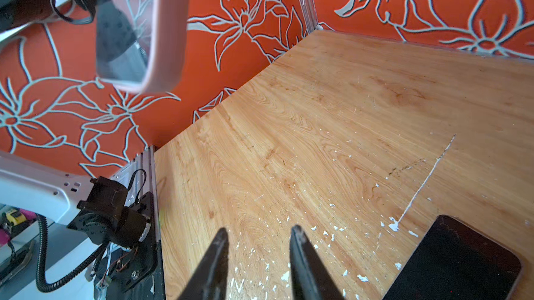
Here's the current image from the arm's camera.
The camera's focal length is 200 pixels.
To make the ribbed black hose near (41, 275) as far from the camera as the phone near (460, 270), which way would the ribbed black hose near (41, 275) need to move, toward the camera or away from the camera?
Toward the camera.
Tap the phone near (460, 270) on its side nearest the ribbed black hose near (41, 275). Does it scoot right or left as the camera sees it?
Right.
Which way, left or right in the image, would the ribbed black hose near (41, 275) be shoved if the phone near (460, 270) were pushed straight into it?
Left.
